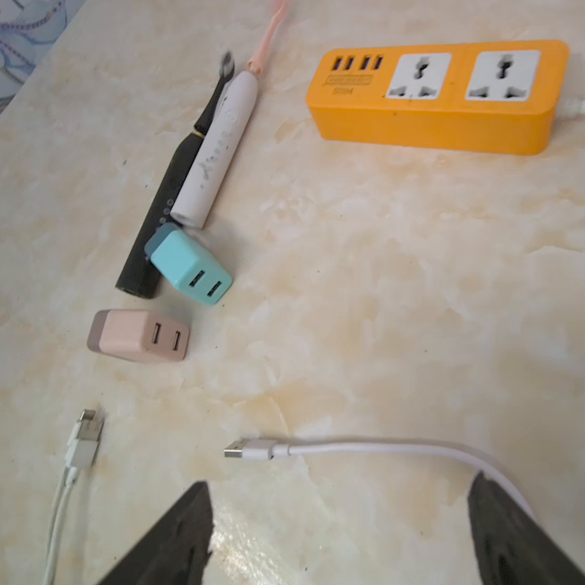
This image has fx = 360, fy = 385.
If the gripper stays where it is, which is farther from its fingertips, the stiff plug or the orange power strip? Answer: orange power strip
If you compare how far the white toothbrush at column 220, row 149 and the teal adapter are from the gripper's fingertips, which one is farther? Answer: white toothbrush
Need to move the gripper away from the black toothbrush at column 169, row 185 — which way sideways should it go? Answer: right
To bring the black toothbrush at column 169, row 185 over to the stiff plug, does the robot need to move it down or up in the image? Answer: down
